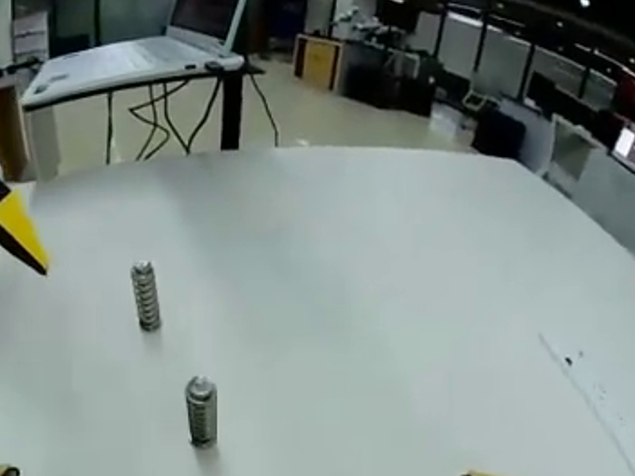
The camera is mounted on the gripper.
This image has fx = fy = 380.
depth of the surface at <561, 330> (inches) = 14.6
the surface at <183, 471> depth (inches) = 6.8
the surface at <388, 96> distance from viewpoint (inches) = 187.6
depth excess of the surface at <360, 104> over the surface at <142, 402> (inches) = 175.6
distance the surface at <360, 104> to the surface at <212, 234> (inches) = 183.8
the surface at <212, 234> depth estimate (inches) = 14.7
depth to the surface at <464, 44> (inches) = 192.2
